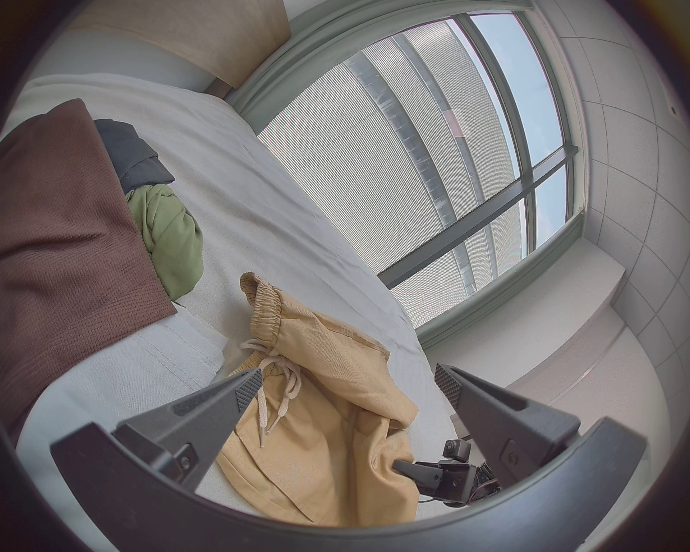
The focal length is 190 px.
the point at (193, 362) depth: 121 mm.
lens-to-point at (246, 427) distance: 131 mm.
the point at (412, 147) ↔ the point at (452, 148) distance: 319 mm.
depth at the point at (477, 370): 1481 mm.
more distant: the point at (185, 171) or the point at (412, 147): The point at (412, 147).
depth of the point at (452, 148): 1007 mm.
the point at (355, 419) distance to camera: 223 mm.
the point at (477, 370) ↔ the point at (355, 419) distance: 1957 mm.
